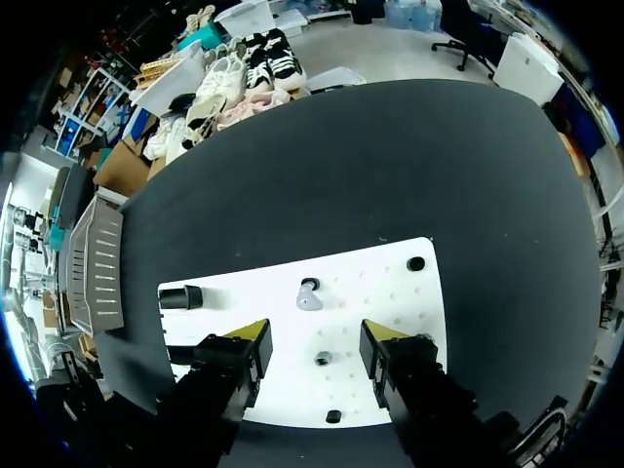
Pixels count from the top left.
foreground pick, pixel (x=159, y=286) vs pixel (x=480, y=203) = pixel (x=480, y=203)
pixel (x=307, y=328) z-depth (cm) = 15.4
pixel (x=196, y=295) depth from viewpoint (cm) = 16.0
